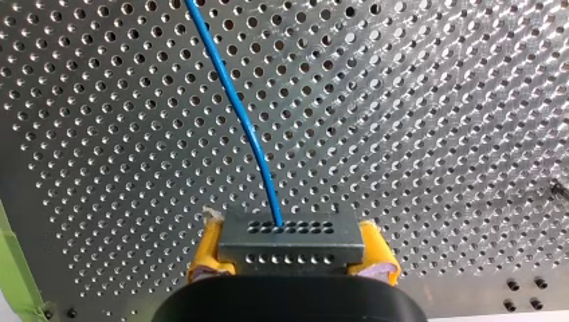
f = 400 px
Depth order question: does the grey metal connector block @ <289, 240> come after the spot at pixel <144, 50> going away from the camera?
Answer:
nope
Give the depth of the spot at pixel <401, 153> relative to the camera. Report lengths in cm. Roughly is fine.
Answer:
~38 cm
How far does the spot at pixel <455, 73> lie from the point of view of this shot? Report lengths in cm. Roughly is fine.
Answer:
~35 cm
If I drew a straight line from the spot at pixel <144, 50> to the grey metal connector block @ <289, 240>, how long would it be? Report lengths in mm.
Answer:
~289 mm
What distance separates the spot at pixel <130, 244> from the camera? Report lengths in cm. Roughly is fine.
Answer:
~43 cm
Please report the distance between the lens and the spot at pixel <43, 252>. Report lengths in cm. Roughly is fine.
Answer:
~44 cm
